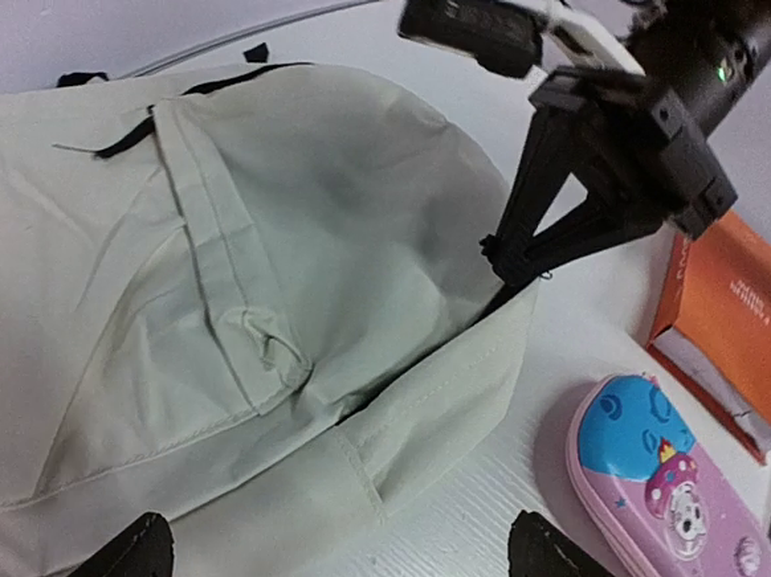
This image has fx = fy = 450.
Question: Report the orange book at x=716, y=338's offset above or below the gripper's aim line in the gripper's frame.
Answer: Down by 4.8 centimeters.

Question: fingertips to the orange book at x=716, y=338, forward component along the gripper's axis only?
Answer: 17.1 centimeters.

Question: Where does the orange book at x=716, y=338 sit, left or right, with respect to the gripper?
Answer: Right.

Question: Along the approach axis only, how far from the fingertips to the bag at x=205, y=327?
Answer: 13.1 centimeters.

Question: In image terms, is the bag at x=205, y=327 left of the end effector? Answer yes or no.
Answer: Yes.

